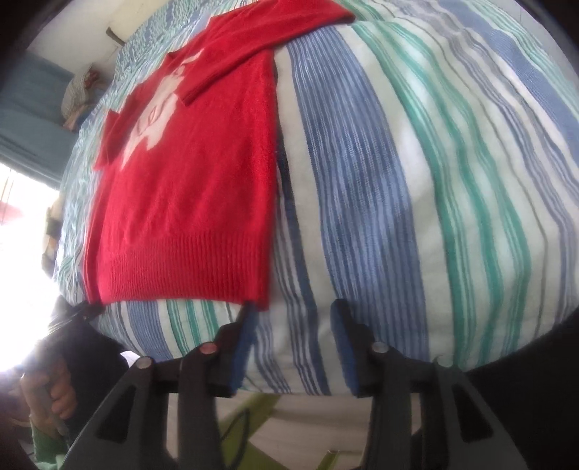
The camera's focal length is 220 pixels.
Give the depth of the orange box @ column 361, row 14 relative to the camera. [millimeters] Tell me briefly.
I can't tell, because I don't see any orange box.
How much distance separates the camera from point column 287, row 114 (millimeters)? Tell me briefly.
Estimated at 134 mm.
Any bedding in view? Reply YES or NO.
YES.
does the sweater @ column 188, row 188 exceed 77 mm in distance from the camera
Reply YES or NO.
YES.
